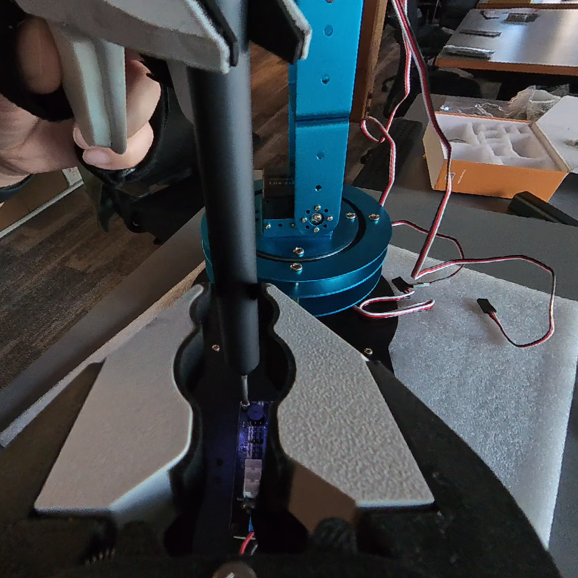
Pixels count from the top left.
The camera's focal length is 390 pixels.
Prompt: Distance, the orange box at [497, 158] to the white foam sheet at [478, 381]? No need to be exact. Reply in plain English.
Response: 106 cm

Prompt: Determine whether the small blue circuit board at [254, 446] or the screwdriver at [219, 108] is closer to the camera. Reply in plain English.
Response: The screwdriver is closest.

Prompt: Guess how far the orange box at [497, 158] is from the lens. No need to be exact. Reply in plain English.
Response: Approximately 114 cm.

